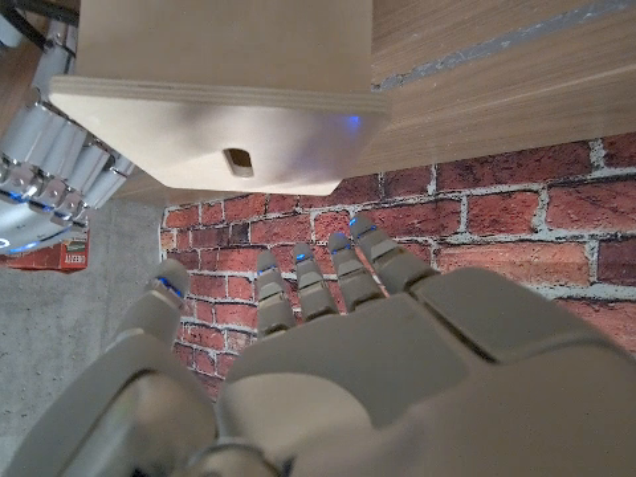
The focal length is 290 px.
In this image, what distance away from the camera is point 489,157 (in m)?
0.501

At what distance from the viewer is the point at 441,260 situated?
51.9 cm

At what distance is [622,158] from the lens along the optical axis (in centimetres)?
42.5

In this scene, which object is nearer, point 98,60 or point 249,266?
point 98,60

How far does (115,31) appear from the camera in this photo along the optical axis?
13.5 cm

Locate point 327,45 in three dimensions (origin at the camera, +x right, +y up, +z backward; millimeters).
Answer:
(4, 84, -144)

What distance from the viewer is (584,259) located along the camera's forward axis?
432 millimetres

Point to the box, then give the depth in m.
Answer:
[221,93], 0.129 m

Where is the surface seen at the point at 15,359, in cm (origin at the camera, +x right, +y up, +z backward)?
(-80.4, -29.6, -67.6)

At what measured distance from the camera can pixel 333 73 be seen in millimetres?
144

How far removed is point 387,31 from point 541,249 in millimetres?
368

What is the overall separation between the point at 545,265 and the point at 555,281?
0.022 m

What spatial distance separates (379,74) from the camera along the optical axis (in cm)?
29.7

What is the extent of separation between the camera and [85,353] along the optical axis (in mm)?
796

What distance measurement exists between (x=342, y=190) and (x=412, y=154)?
0.562 feet

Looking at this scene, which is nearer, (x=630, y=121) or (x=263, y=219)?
(x=630, y=121)

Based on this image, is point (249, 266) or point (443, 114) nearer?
point (443, 114)

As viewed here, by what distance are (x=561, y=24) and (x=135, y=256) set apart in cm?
105.1
